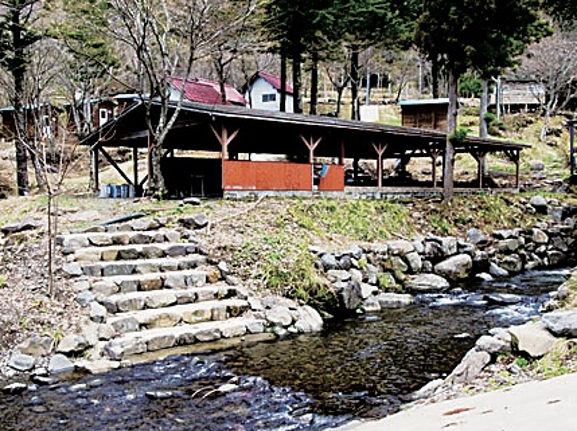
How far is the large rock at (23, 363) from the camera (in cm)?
742.2
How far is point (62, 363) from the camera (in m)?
7.508
